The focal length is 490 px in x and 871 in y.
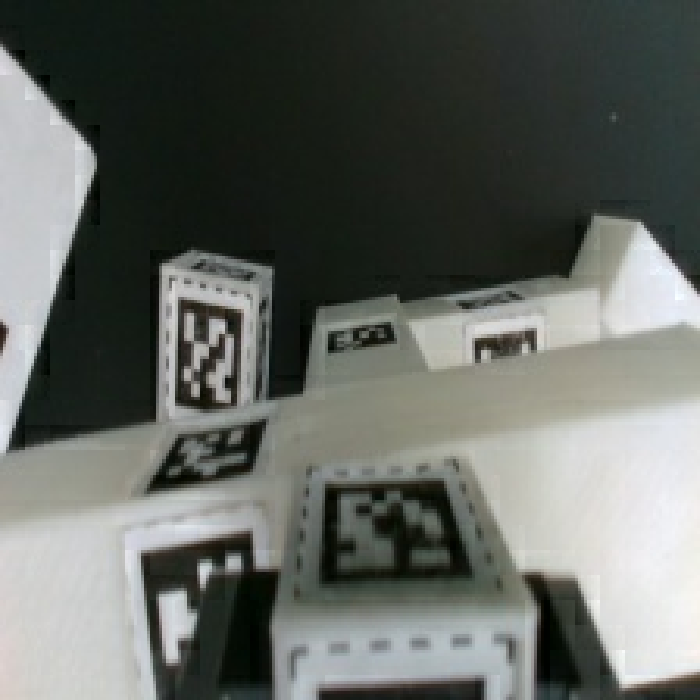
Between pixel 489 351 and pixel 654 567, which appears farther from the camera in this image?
pixel 489 351

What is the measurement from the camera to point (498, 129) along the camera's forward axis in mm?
180

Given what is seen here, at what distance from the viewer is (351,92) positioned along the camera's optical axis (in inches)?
6.99

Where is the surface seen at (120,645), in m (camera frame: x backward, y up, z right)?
(-0.095, -0.033, -0.045)

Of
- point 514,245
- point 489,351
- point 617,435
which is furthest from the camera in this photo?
point 514,245

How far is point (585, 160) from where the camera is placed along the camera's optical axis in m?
0.181

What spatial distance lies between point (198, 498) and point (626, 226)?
0.139 meters

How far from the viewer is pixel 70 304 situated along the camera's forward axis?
7.27 inches

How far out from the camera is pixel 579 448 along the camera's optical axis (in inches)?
3.55

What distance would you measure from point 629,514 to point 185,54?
0.158 meters

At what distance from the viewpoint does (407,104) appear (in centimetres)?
17.8

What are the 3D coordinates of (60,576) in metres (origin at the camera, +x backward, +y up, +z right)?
(-0.094, -0.025, -0.056)

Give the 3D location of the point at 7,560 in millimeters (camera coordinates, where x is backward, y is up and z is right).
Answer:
(-94, -23, -66)

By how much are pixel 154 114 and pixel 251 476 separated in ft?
0.379

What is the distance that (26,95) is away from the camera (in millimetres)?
176

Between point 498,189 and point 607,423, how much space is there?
0.101 metres

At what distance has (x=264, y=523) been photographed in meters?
0.093

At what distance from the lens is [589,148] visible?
181 mm

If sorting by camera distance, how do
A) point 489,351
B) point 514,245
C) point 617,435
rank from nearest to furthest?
point 617,435 → point 489,351 → point 514,245

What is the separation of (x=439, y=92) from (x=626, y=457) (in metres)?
0.110

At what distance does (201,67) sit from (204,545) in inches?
4.57

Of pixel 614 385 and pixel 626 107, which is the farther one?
pixel 626 107
